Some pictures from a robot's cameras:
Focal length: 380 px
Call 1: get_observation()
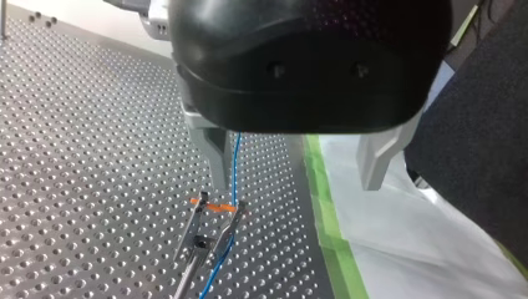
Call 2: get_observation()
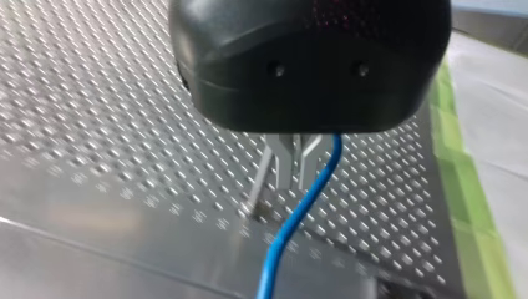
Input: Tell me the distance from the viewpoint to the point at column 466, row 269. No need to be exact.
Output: About 13 inches
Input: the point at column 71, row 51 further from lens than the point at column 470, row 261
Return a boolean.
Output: True
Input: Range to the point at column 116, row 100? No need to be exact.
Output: About 15 inches
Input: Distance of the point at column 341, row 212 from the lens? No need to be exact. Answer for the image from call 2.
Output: About 14 inches
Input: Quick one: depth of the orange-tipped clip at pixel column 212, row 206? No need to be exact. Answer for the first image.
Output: About 10 inches
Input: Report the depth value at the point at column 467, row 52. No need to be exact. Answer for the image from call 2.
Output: About 28 inches
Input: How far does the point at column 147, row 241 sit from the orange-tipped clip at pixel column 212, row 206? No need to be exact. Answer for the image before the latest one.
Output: About 8 inches
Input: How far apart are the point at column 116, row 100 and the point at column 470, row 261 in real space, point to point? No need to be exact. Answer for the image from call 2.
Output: About 15 inches
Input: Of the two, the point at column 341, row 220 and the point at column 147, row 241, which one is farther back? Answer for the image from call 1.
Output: The point at column 341, row 220
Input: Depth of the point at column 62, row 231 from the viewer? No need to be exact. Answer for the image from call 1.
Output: About 15 inches
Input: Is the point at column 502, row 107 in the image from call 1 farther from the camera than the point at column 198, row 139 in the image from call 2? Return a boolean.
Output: True
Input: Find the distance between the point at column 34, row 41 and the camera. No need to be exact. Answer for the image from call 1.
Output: About 26 inches
